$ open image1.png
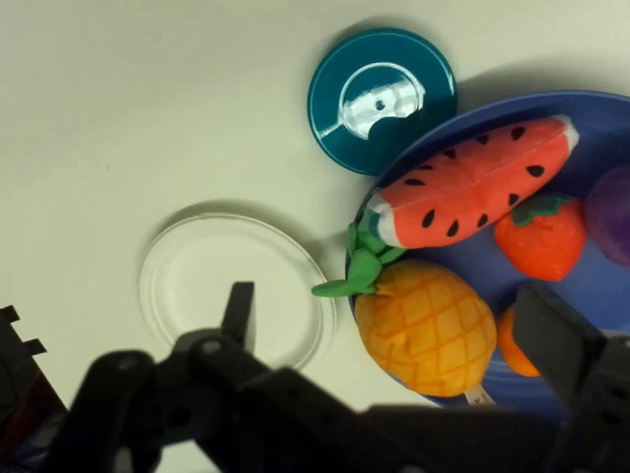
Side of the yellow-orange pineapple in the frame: right.
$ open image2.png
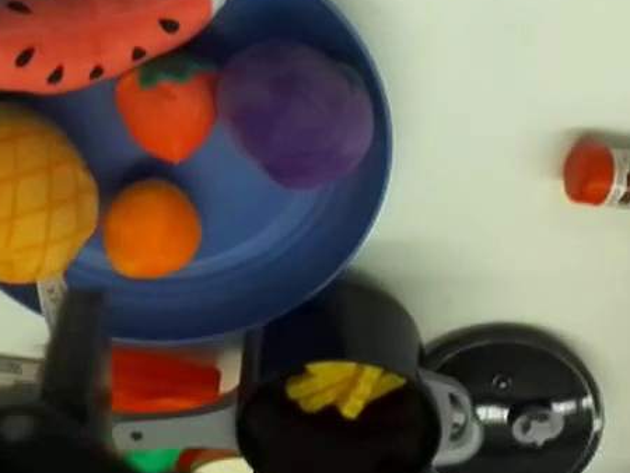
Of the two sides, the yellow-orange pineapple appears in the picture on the left.
